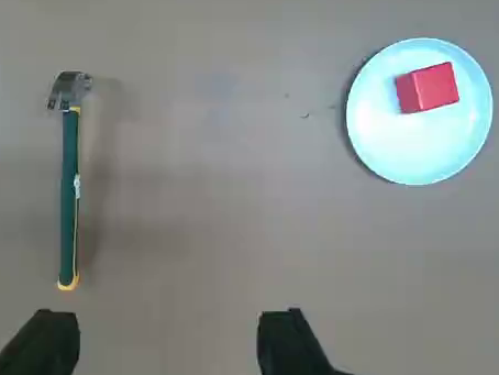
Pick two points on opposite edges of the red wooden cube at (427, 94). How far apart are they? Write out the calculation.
Real size: about 4.9 cm
Edge pixels: (421, 69), (432, 109)
Size in pixels = sqrt((432 - 421)^2 + (109 - 69)^2) = 41 px
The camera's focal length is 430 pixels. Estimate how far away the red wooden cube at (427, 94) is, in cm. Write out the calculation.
Depth = focal length * real size / size in pixels = 430 * 4.9 / 41 = 51.4 cm
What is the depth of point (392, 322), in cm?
58.5
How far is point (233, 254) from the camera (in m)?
0.578
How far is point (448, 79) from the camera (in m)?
0.496
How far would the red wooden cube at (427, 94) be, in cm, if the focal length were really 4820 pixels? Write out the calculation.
Depth = focal length * real size / size in pixels = 4820 * 4.9 / 41 = 576.0 cm
